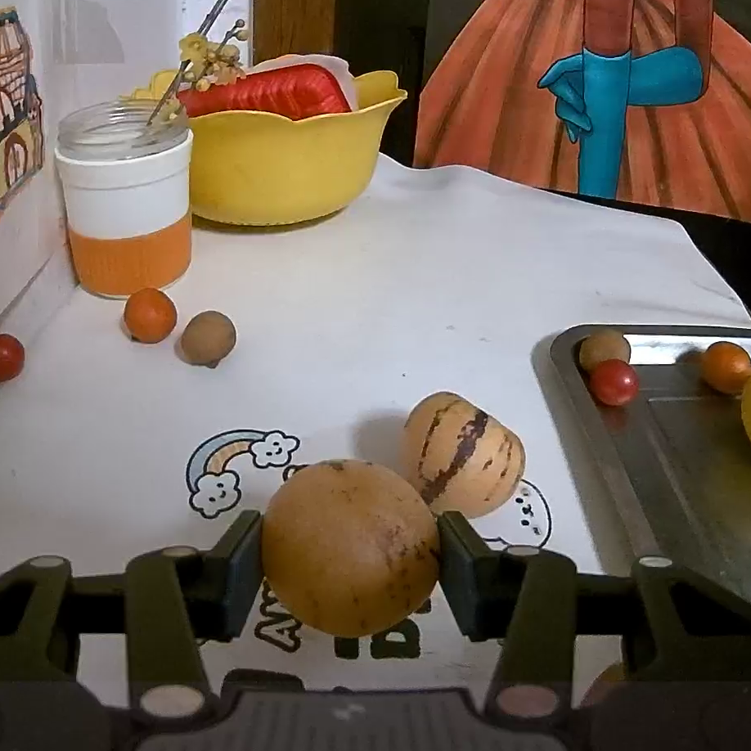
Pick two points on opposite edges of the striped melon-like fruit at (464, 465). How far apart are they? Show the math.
True span ≈ 4.8 cm
Edges: (406, 423), (509, 497)
Apparent span = √((509 − 406)² + (497 − 423)²) = 127 px
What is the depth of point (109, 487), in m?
0.239
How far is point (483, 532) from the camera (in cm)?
23.3
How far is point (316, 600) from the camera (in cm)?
12.7
